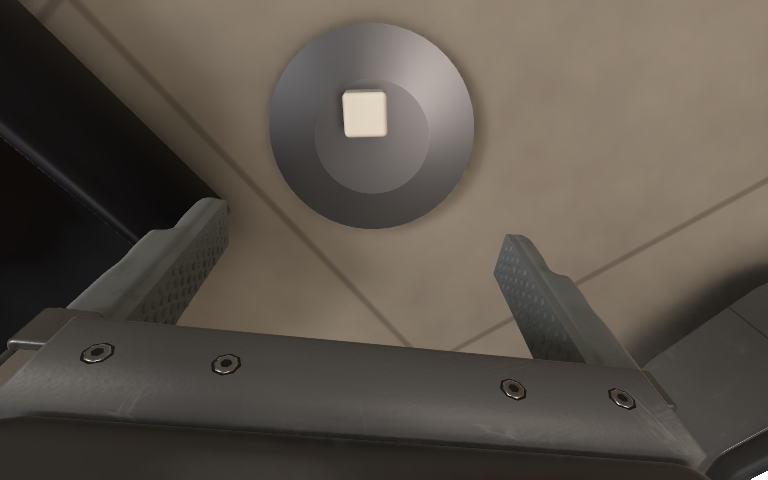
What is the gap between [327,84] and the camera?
1.073 ft

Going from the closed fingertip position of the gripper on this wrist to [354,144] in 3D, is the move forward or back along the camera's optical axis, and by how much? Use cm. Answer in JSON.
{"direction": "forward", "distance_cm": 18.6}

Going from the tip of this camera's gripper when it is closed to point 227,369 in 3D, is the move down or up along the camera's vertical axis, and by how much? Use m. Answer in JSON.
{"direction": "down", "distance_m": 0.022}

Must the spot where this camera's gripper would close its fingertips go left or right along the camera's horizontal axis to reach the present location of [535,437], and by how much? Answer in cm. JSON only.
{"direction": "right", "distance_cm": 3.1}

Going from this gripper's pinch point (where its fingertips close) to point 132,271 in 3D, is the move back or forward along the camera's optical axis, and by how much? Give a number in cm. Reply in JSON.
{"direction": "back", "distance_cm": 5.8}

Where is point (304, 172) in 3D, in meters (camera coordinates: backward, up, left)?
(-0.364, 0.061, 0.072)

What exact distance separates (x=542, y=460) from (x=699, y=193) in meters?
0.452

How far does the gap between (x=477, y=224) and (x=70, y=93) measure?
0.359 metres

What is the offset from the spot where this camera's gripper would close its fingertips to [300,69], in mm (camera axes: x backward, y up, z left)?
(-161, 138, 61)

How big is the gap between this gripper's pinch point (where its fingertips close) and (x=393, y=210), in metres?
0.223

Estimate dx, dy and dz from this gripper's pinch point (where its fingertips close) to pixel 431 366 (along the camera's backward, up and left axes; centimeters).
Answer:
(9.0, -2.4, -1.6)

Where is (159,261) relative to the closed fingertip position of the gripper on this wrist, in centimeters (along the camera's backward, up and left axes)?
(5.2, -0.7, 5.6)

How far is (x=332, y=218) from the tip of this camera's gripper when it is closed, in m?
0.231

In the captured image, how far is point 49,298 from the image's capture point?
429mm

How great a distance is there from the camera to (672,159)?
38.0 centimetres

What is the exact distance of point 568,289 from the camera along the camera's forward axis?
13.0 cm

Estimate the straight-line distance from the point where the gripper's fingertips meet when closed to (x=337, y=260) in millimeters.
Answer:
267

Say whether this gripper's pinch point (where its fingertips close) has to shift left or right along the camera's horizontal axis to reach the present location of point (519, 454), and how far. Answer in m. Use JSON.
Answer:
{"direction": "right", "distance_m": 0.027}

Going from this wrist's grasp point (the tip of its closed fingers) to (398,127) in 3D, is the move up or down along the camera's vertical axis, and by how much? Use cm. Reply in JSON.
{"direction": "up", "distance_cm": 9.6}

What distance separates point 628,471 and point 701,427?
0.445 m
